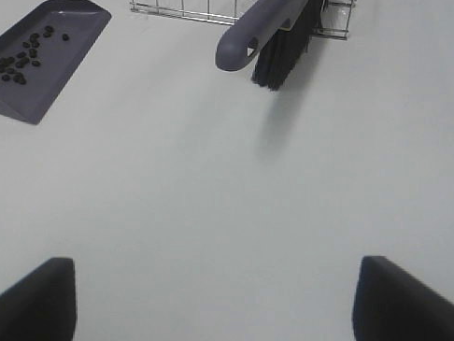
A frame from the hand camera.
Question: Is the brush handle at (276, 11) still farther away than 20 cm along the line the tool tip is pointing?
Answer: yes

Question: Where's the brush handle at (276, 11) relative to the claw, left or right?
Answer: right

